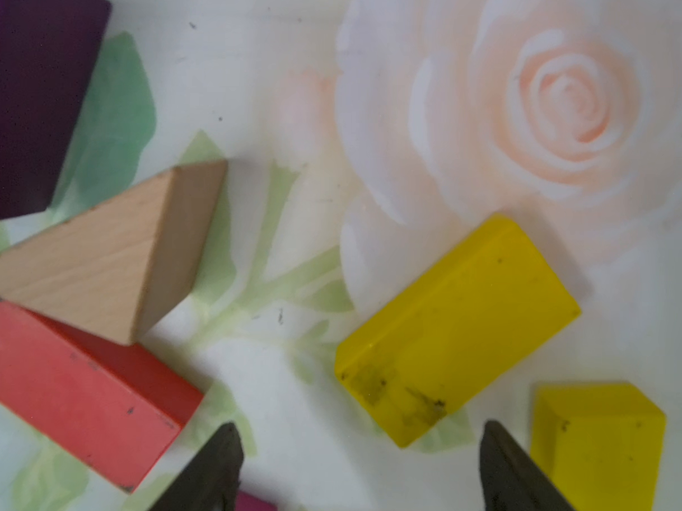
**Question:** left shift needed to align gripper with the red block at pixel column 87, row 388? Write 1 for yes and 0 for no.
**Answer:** 1

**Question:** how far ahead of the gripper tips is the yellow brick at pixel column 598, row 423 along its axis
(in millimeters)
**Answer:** 7 millimeters

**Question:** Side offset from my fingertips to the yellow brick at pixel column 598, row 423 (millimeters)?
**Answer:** Right: 65 millimeters

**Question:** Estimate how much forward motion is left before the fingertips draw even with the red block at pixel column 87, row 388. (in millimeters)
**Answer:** 12 millimeters

